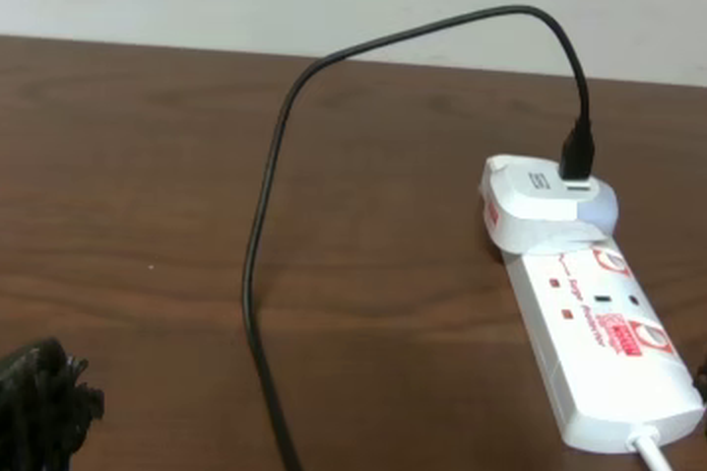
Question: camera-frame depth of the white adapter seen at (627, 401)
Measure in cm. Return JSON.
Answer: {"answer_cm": 27.2}

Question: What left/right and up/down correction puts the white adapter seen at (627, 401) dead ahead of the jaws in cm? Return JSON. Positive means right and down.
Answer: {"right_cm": 10.4, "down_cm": 13.6}

